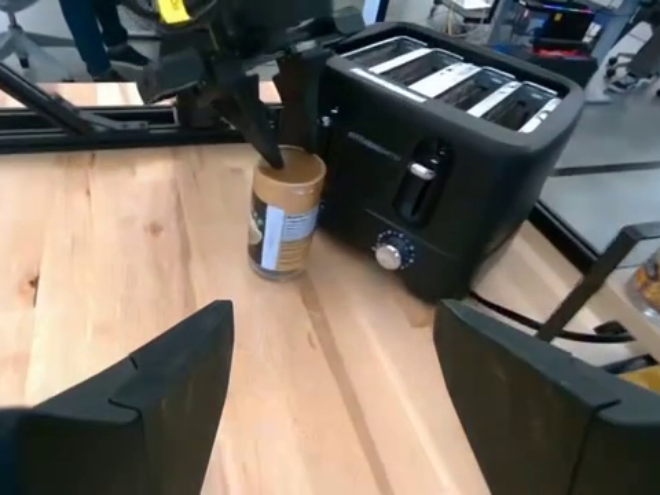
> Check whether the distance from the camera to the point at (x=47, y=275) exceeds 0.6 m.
no
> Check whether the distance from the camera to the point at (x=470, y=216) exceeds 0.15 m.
yes
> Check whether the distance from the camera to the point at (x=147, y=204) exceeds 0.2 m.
yes
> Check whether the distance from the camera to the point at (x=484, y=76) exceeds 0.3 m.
yes
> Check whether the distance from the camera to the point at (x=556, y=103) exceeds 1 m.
no
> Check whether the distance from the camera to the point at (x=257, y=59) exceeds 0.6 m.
no
